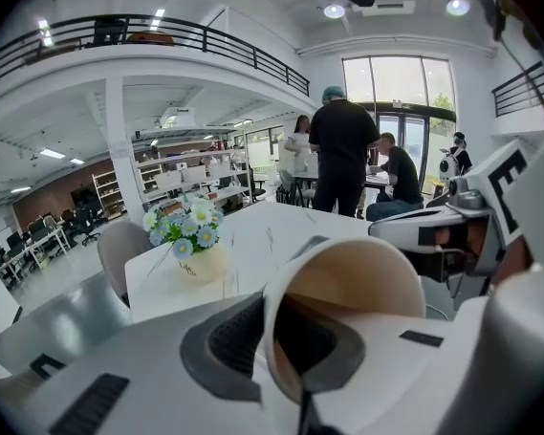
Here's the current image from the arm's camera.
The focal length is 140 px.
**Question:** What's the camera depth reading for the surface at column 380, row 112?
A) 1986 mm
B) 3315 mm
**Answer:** B) 3315 mm

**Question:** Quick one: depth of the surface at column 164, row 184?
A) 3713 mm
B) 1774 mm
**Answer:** B) 1774 mm

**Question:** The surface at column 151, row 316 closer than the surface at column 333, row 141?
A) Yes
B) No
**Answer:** A) Yes

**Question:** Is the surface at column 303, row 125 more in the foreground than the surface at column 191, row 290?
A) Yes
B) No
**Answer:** B) No

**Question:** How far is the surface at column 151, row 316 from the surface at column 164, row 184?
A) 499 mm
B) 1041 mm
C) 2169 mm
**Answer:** C) 2169 mm

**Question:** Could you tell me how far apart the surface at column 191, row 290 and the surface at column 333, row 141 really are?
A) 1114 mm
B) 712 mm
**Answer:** A) 1114 mm

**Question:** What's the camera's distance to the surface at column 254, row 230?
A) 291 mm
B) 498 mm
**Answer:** B) 498 mm

